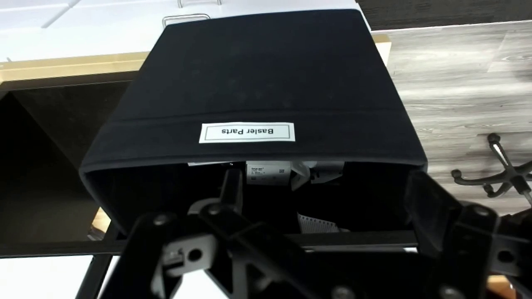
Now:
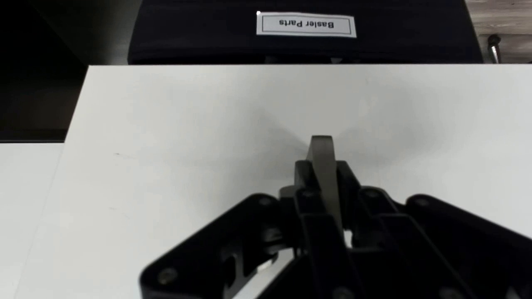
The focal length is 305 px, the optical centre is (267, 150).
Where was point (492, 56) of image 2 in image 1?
[496, 153]
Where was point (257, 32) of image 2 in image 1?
[200, 141]
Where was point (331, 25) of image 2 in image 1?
[270, 132]
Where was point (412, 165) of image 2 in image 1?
hidden
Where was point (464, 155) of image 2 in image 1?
hidden
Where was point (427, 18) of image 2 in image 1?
[364, 120]
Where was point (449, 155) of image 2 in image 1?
hidden
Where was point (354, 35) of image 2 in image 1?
[293, 139]
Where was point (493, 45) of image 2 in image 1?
[494, 143]
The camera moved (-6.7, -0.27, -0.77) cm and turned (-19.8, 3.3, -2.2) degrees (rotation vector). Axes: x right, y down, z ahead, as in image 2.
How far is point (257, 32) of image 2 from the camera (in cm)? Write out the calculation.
Match in image 1: (200, 141)
Lens distortion: small
With the camera's turn undone = (200, 141) rotated by (19.8, -3.3, 2.2) degrees = (178, 26)
Shift in x = 178 - 257 = -79 px
Pixels from centre = 178 - 267 = -89 px
Depth = (focal length * move right - pixels from centre * move ahead) / shift = (305 * (-6.7) - (-89) * (-0.77)) / (-79) = (-2043.5 - 68.53) / (-79) = -2112.03 / (-79) = 26.7 cm
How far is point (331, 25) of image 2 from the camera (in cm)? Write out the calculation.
Match in image 1: (270, 132)
Lens distortion: small
With the camera's turn undone = (270, 132) rotated by (19.8, -3.3, 2.2) degrees = (255, 19)
Shift in x = 255 - 331 = -76 px
Pixels from centre = 255 - 267 = -12 px
Depth = (focal length * move right - pixels from centre * move ahead) / shift = (305 * (-6.7) - (-12) * (-0.77)) / (-76) = (-2043.5 - 9.24) / (-76) = -2052.74 / (-76) = 27.0 cm
